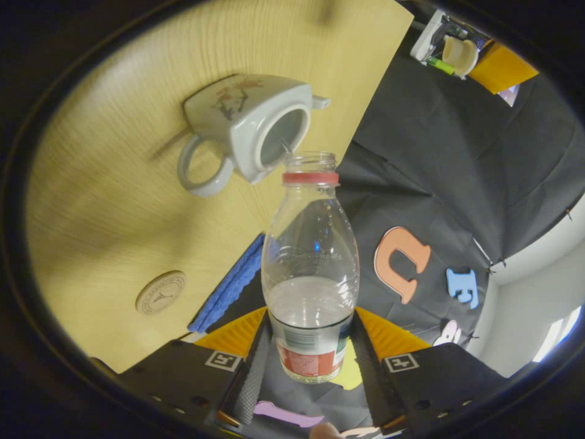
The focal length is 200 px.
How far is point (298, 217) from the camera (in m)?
0.096
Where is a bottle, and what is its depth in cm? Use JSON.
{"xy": [309, 252], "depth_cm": 9.3}
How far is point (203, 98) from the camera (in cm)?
6.9
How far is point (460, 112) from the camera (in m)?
0.611
